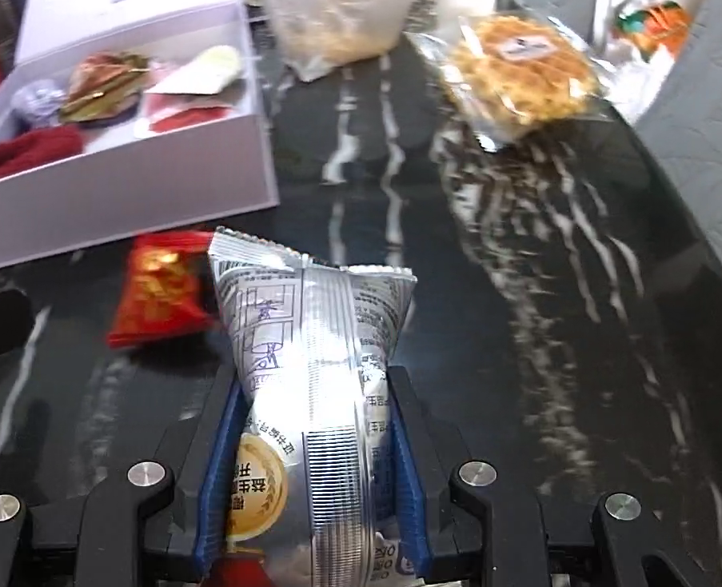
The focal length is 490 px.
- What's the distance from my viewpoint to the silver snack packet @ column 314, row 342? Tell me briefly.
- 11.0cm.
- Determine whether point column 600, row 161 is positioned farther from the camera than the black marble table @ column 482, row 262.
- Yes.
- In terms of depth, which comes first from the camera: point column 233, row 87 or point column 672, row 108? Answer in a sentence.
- Point column 233, row 87 is closer to the camera.
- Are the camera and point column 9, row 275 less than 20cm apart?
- No.
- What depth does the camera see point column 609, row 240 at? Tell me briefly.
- Close to 23.7cm.
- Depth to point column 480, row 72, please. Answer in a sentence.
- The camera is 27.0cm from point column 480, row 72.
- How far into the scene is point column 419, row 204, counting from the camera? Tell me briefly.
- Roughly 26.1cm from the viewpoint.
